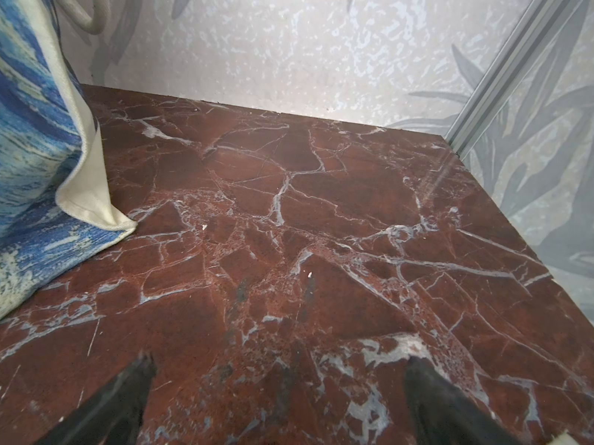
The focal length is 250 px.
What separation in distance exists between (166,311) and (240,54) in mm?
357

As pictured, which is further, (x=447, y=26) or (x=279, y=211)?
(x=447, y=26)

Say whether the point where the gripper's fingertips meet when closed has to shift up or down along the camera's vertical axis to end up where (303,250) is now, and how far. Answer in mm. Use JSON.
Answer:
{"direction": "up", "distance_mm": 28}

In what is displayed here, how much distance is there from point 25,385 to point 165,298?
81mm

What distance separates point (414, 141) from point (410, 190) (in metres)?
0.133

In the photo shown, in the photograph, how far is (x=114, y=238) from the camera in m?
0.189

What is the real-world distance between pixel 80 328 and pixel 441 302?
0.268 meters

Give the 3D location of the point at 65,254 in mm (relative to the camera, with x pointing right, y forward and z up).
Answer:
(-169, 166, -22)

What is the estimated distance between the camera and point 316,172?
308mm

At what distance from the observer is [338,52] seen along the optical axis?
0.380 meters

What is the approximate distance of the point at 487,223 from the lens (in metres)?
0.305

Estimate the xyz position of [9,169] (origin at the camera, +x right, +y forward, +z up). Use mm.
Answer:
(-156, 122, 27)

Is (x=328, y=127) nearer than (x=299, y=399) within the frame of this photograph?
No

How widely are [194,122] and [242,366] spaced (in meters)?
0.295

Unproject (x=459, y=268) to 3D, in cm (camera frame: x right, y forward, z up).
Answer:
(15.0, 24.9, -4.1)

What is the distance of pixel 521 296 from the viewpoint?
0.243m

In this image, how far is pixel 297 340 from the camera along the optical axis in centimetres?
17.5

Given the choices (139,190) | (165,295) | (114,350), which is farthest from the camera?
(139,190)

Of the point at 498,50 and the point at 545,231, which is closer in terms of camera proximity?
the point at 545,231

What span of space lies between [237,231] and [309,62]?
11.56 inches

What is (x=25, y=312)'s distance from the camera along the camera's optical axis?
0.147 meters

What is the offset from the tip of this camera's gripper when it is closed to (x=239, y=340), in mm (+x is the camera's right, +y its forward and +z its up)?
(-31, 71, -23)

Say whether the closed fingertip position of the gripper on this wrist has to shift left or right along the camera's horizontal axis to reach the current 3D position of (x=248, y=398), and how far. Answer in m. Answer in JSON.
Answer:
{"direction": "left", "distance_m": 0.021}

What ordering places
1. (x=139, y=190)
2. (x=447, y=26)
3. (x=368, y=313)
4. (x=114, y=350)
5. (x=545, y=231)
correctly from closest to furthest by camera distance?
1. (x=114, y=350)
2. (x=368, y=313)
3. (x=139, y=190)
4. (x=545, y=231)
5. (x=447, y=26)

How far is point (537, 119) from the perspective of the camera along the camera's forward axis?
363 millimetres

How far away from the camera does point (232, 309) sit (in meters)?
0.178

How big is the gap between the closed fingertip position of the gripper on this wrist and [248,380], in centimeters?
7.4
